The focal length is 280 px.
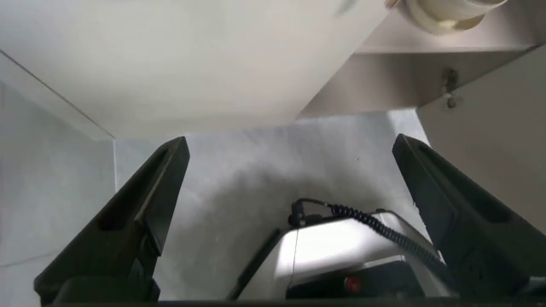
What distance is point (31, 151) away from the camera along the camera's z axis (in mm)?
356

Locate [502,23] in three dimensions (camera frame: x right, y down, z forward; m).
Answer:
(0.421, -0.242, 0.499)

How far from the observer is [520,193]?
57.0 centimetres

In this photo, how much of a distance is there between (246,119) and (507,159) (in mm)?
558

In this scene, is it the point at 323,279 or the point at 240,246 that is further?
the point at 240,246

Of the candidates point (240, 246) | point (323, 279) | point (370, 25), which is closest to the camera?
point (370, 25)

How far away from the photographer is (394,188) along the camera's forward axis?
0.846 metres

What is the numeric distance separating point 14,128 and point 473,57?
0.820 meters

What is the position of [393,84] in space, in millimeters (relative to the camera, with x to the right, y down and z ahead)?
(333, -196, 756)

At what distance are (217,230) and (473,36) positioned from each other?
66.6cm

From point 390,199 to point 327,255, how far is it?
420mm

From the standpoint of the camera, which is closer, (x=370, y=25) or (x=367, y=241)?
(x=370, y=25)

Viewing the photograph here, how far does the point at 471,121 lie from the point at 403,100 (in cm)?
17.6

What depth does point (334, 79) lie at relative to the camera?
712 millimetres

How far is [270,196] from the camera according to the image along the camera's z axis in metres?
0.744

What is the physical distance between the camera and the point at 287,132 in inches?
30.61

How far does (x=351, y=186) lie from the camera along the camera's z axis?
810mm

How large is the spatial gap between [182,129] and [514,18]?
26.69 inches

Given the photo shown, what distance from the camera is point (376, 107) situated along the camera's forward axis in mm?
735

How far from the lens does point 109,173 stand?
0.629 m

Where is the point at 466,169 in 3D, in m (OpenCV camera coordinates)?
(0.476, 0.032, 0.673)

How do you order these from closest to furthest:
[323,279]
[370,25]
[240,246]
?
[370,25]
[323,279]
[240,246]

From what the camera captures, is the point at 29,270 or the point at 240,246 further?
the point at 240,246
